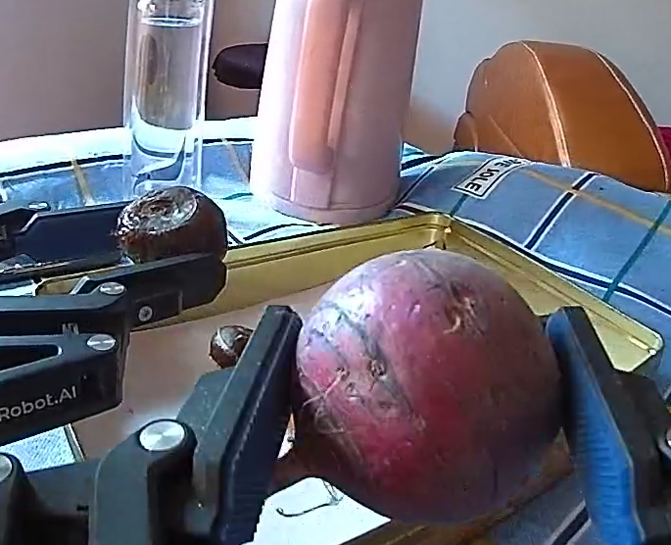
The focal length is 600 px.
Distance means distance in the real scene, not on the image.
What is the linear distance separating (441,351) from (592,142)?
127.7 cm

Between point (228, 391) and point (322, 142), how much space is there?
35.1cm

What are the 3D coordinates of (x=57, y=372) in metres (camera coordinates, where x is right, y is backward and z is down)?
(-0.067, -0.132, 0.026)

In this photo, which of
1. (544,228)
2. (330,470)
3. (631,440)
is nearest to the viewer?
(631,440)

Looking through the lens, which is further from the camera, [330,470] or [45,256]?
[45,256]

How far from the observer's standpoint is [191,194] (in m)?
0.21

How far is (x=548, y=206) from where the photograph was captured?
47.2 centimetres

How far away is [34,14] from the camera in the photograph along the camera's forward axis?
1.43m

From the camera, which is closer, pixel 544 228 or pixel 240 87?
pixel 544 228

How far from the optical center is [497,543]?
9.41 inches

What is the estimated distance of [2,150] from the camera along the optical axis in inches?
18.75

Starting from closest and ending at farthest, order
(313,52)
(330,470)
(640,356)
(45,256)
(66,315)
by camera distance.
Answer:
(330,470) < (66,315) < (45,256) < (640,356) < (313,52)

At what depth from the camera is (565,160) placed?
1.20m

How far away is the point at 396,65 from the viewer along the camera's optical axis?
18.43 inches

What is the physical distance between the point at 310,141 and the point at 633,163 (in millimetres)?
1008

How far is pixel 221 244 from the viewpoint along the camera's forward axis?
0.21 m

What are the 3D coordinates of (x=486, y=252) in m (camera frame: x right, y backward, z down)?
(0.103, -0.406, -0.013)

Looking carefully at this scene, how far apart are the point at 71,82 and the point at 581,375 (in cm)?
191.4

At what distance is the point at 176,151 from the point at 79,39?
1.54 meters

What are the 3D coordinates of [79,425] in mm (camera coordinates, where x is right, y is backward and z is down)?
(-123, -265, 77)

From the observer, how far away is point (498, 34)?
233.4 cm
